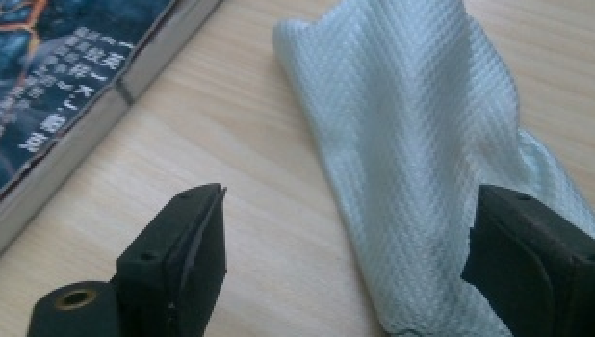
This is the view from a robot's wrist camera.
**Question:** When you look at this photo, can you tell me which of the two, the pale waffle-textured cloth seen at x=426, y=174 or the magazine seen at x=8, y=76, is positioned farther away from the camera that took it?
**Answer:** Farther: the magazine

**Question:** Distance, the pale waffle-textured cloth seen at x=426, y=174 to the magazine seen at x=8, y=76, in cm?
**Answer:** Straight line: 16.1 centimetres.

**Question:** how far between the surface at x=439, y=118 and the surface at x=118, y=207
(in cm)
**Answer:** Roughly 11.3 centimetres.

